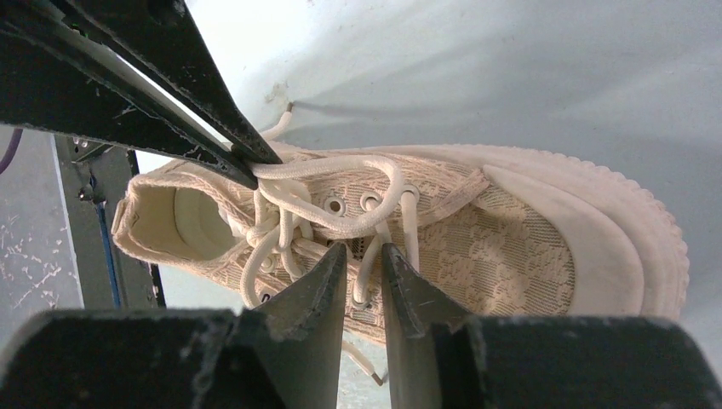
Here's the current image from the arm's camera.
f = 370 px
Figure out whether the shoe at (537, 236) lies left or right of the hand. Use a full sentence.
Relative to the end effector, the shoe falls on the right.
